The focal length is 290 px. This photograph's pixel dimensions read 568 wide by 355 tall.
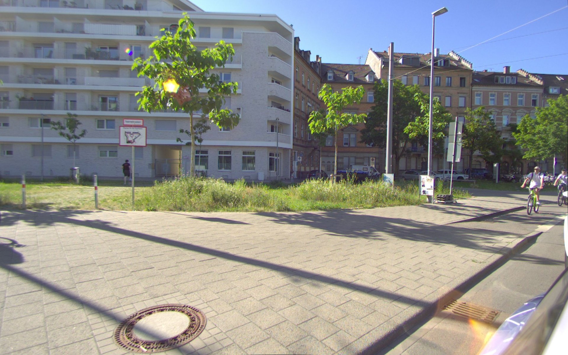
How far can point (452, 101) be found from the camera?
166ft

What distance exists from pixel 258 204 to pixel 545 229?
27.4ft

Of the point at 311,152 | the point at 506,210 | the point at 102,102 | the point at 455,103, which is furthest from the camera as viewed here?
the point at 455,103

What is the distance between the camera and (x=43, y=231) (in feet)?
18.4

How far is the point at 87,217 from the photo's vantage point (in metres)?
7.11

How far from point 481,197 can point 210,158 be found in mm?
26585

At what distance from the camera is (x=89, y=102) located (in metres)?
33.3

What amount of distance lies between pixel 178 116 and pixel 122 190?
20.3m

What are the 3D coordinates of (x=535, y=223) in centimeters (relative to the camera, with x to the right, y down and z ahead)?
(798, 150, 918)

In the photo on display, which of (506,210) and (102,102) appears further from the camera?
(102,102)

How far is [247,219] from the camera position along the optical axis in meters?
7.53

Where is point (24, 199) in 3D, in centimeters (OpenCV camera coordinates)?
(-867, 84, 996)

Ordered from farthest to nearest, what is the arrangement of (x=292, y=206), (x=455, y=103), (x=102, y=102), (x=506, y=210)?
(x=455, y=103) > (x=102, y=102) > (x=506, y=210) > (x=292, y=206)

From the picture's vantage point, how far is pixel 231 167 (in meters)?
34.5

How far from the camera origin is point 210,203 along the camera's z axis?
961 cm

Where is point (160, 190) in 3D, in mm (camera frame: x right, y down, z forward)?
(-4557, 579, 11171)

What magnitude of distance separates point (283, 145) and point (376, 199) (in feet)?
80.6

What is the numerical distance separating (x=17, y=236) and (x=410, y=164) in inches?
2074

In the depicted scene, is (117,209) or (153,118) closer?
(117,209)

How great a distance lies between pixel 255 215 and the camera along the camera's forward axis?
26.5 ft

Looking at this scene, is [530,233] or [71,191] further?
[71,191]

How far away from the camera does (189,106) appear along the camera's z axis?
32.7 feet

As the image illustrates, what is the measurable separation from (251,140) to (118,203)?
2497 centimetres
